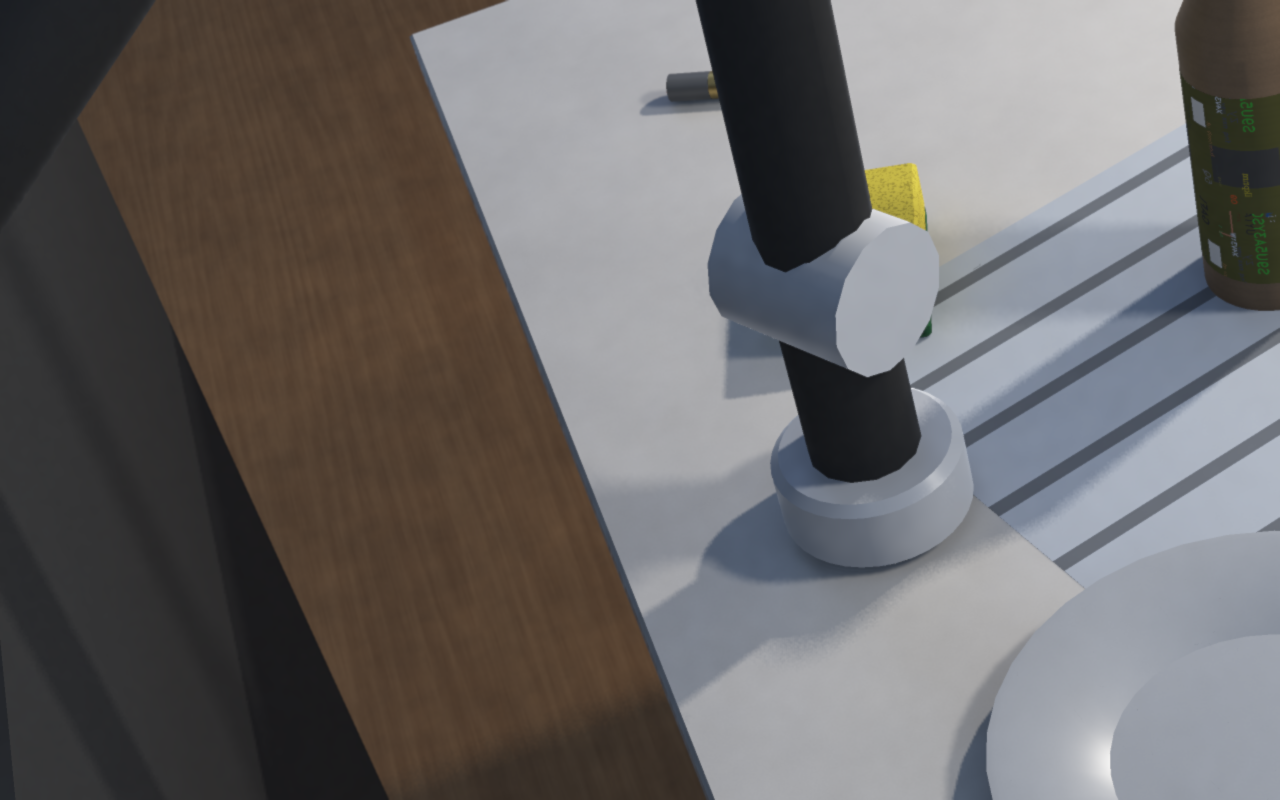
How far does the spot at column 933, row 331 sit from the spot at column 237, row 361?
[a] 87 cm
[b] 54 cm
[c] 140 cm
c

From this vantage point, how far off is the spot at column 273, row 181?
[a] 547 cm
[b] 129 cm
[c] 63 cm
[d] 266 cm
d

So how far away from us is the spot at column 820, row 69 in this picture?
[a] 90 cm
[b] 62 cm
a

